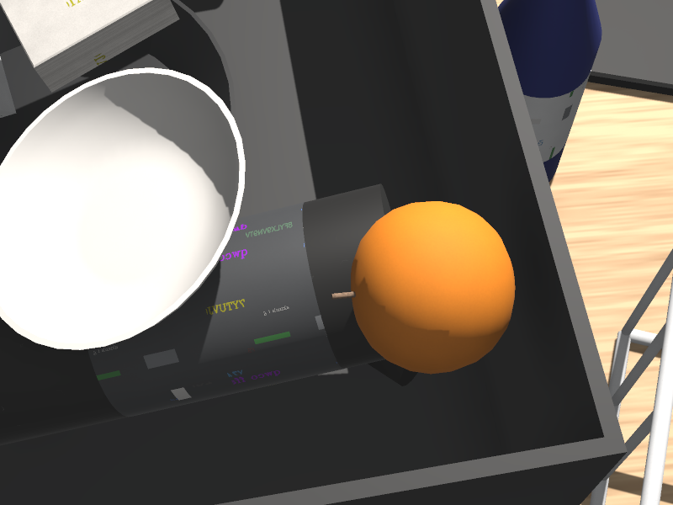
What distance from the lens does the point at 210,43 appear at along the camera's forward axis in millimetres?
699

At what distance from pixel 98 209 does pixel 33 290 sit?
0.171ft

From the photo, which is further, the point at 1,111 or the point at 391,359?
the point at 1,111

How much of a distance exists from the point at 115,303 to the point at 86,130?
98 mm

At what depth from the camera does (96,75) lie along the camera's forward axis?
0.737 metres

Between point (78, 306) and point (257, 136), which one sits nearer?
point (78, 306)

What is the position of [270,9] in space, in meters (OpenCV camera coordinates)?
(-0.047, -0.173, 0.764)

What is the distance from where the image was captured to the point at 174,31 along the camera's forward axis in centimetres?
72.2

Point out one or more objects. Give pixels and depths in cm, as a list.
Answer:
- bowl (116, 207): 53.9 cm

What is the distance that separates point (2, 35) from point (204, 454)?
0.329 metres

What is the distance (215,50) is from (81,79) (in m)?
0.106

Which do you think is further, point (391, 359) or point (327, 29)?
point (327, 29)

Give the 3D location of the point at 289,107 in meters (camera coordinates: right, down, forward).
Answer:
(-0.032, -0.099, 0.728)

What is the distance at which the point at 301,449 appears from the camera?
0.627 m

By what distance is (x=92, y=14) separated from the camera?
61.9cm

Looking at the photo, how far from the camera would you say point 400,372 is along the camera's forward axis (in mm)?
571

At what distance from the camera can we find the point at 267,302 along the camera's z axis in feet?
1.675

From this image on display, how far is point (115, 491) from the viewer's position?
0.618m
